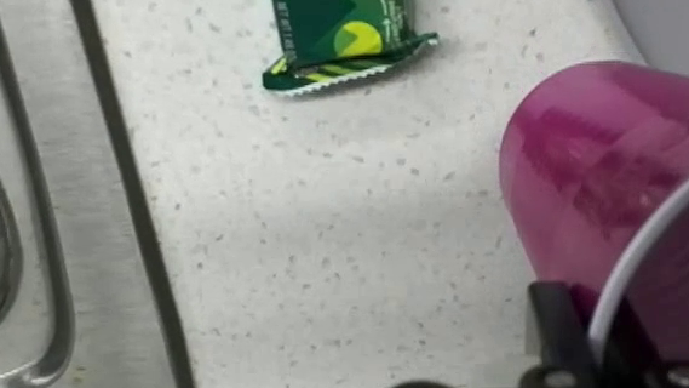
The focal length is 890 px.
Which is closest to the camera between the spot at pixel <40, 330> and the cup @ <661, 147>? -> the cup @ <661, 147>
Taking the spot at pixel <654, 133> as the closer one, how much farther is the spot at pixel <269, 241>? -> 6.1 inches
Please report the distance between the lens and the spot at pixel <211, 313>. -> 13.1 inches
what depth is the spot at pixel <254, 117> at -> 12.0 inches
